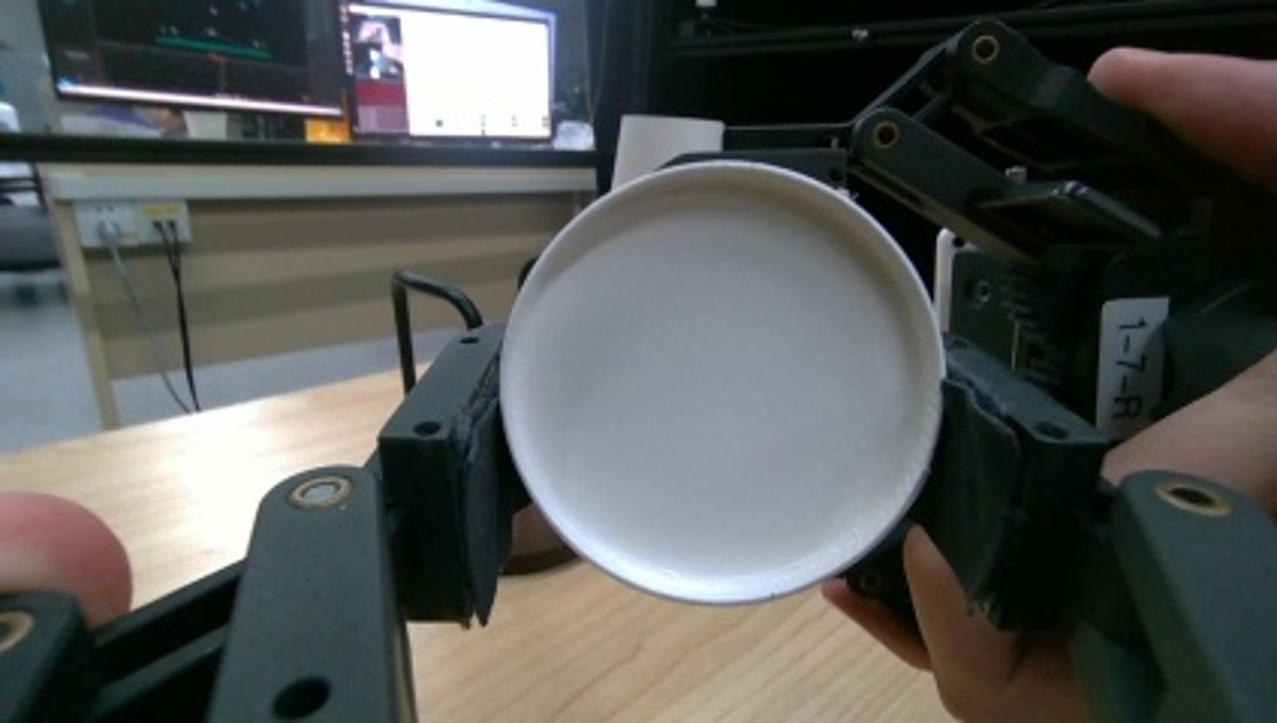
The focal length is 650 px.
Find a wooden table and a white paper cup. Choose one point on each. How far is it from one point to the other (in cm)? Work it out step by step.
Wooden table: at (182, 483), depth ≈ 34.8 cm
White paper cup: at (724, 384), depth ≈ 8.9 cm
Difference across the image ≈ 26.4 cm
Depth difference = 34.8 - 8.9 = 25.9 cm
Total distance = √(difference across the image² + depth difference²) = √(26.4² + 25.9²) = 37.0 cm
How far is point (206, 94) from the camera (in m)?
1.50
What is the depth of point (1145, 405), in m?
0.12
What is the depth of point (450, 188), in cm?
162.2
